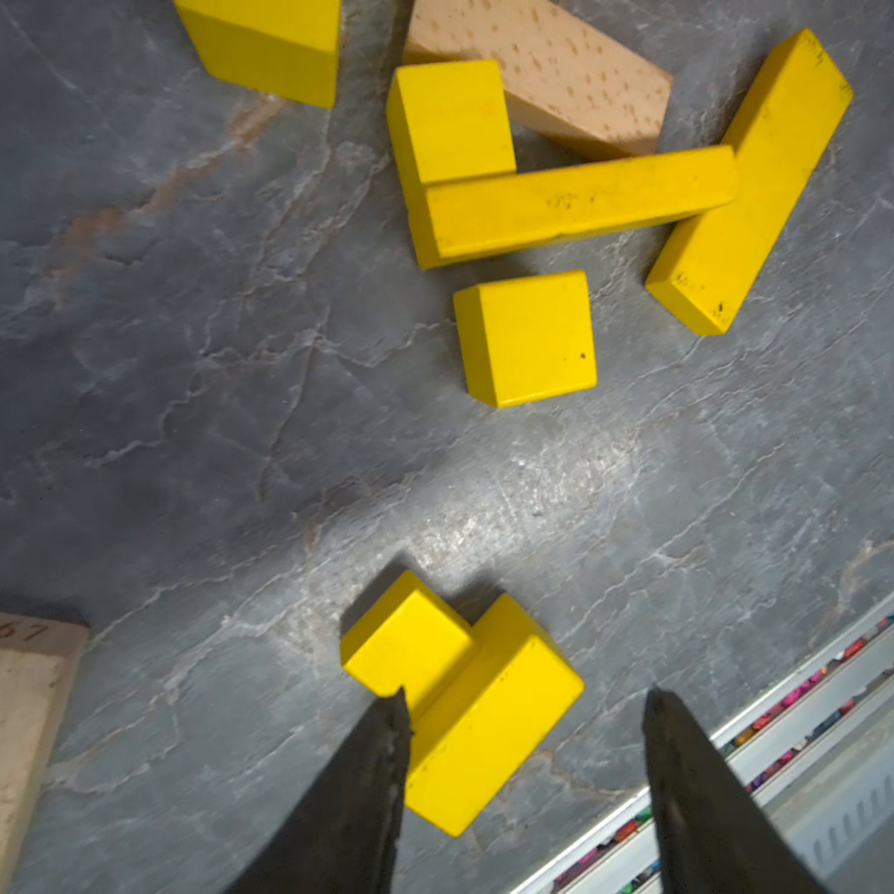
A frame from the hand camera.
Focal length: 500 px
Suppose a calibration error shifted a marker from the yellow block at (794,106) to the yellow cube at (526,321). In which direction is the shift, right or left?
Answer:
left
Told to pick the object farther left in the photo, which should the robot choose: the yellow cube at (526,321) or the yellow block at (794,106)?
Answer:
the yellow cube
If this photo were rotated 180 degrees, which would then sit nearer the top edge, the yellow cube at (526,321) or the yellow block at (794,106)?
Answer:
the yellow cube
